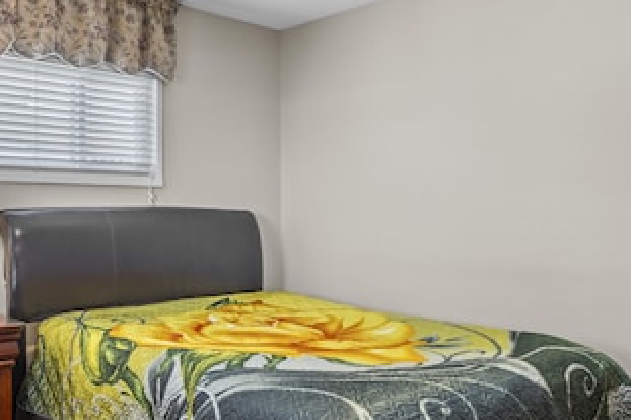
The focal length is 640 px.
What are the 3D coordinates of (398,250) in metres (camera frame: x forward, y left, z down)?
(3.83, -0.47, 0.24)

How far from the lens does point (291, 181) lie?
4.46 metres

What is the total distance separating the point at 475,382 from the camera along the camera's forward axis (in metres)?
1.98

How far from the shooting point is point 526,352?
2.33 m

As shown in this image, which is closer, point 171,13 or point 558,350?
point 558,350

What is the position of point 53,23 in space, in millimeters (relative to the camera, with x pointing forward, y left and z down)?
(3184, 1357, -963)

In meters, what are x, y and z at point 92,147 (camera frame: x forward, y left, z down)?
(3.49, 1.27, -0.35)

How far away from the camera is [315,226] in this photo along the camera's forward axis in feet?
14.1

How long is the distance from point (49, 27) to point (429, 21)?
2.06 m

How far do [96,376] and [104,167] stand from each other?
1489 mm

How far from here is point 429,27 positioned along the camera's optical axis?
3700mm

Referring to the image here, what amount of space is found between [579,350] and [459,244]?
118 centimetres

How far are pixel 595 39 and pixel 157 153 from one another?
236cm

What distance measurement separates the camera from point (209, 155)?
13.4 ft

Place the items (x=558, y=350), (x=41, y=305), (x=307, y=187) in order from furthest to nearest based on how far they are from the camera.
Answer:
(x=307, y=187) → (x=41, y=305) → (x=558, y=350)

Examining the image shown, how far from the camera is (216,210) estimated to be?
3982mm

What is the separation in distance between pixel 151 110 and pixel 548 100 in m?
2.16

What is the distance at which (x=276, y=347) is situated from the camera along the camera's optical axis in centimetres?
231

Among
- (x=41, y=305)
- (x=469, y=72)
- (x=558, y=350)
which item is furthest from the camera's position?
(x=469, y=72)

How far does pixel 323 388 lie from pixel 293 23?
10.1ft

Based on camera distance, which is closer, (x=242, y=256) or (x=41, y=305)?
(x=41, y=305)

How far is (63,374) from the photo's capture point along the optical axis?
8.42ft

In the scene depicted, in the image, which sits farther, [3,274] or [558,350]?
[3,274]
